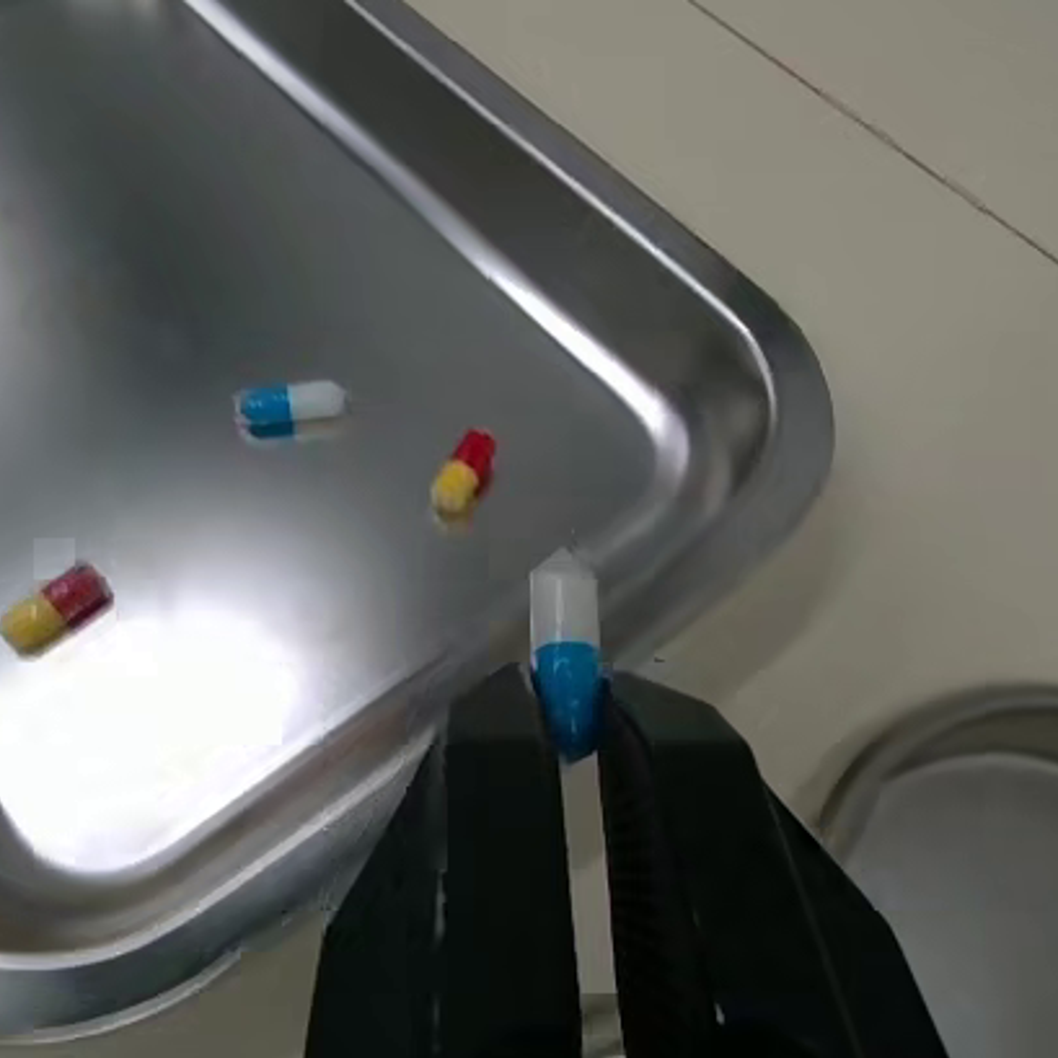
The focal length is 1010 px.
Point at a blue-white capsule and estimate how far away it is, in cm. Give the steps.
Pixel: (267, 412)
Edge pixels: (236, 416), (344, 402)
Span in the image = sqrt((344 - 236)^2 + (416 - 402)^2) = 109 px
Real span ≈ 2.4 cm
Depth = focal length * real span / span in the image = 1010 * 2.4 / 109 = 22.2 cm
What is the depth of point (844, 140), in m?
0.280
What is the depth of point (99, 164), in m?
0.263
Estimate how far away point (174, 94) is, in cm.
27.6
